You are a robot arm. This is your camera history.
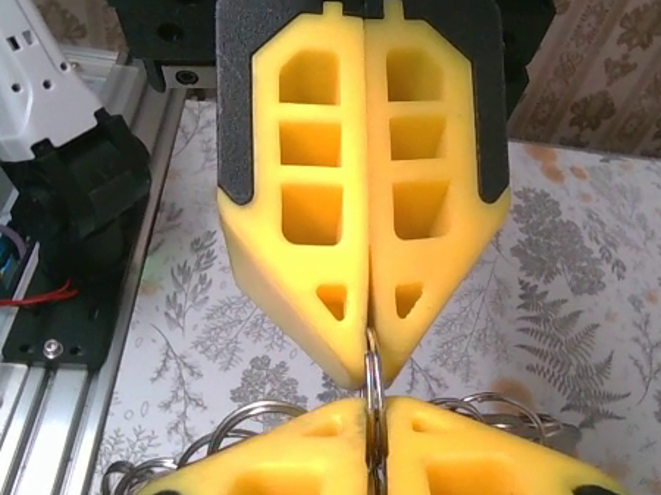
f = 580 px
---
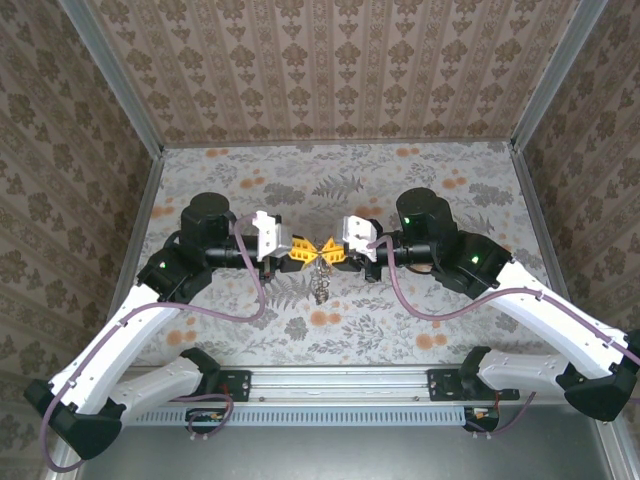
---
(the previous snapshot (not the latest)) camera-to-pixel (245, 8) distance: 10.0 cm
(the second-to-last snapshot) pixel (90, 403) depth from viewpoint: 43.9 cm
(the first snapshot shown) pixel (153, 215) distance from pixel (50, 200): 16.4 cm
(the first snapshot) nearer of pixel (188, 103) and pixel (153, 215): pixel (153, 215)
